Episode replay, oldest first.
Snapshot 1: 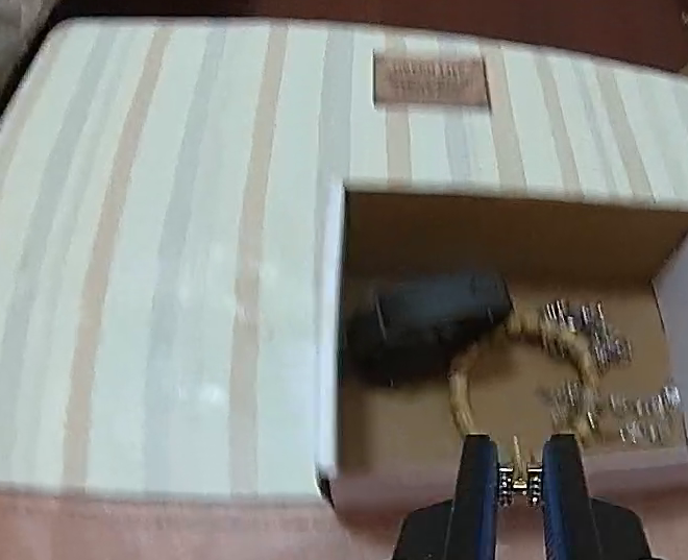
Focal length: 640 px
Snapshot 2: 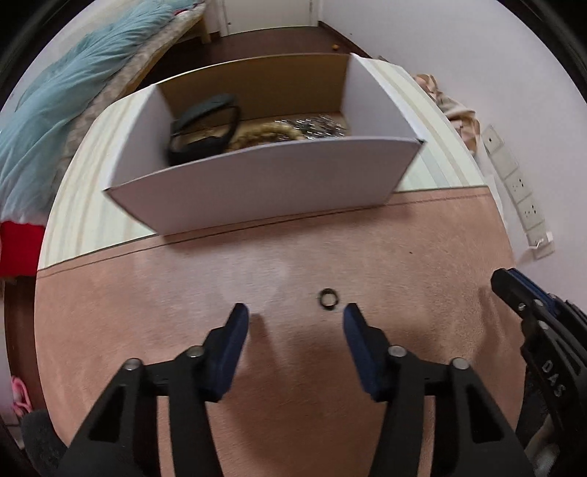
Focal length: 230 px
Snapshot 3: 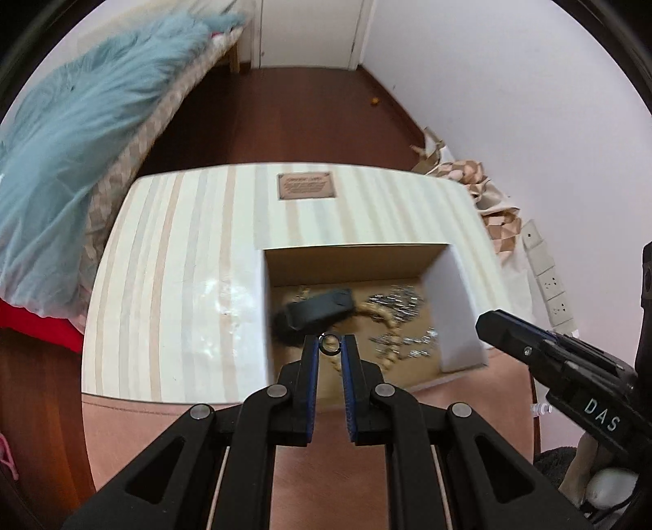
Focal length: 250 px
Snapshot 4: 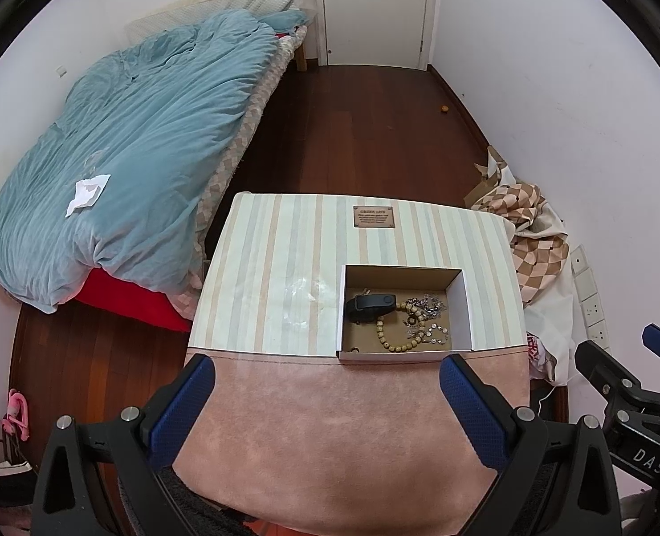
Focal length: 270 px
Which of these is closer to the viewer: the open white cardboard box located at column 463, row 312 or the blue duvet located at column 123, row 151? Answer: The open white cardboard box
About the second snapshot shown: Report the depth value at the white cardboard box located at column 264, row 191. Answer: About 126 millimetres
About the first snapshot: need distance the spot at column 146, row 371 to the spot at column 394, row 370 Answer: About 120 millimetres
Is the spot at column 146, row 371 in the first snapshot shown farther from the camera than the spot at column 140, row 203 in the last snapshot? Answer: No
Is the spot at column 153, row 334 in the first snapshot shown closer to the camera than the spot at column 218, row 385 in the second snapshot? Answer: No
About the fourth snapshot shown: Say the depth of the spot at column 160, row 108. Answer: About 550 millimetres
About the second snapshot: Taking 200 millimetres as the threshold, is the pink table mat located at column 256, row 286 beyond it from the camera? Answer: No
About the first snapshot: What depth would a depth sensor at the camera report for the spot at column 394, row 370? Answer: About 286 millimetres
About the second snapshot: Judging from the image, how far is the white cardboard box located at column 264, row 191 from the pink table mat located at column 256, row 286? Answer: About 60 millimetres
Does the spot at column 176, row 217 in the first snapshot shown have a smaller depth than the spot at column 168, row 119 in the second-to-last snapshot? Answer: Yes
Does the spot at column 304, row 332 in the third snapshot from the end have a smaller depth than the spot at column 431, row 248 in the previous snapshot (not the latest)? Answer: Yes
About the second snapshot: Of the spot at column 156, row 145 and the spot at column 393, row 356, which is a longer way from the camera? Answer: The spot at column 156, row 145
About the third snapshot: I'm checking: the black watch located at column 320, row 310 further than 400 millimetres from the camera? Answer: No
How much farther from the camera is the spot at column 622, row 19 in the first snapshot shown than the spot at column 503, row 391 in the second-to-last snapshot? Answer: 930 millimetres
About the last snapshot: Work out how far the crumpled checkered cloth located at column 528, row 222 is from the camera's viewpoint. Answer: About 702 millimetres
